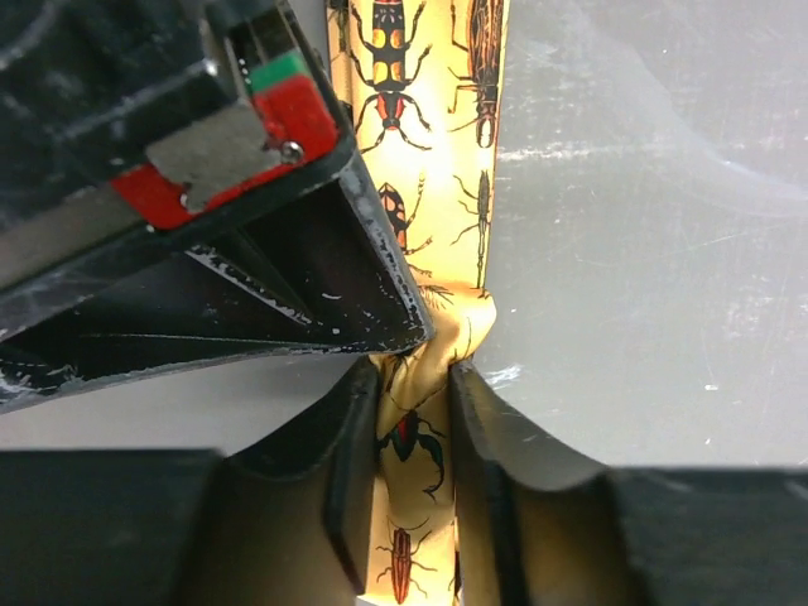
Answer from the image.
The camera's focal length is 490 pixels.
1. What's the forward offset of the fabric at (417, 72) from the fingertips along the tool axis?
Something like 34 mm.
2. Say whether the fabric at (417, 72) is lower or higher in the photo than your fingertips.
The fabric at (417, 72) is higher in the photo.
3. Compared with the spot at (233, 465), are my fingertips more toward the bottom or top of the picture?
The fingertips are nearer the top of the picture than the spot at (233, 465).
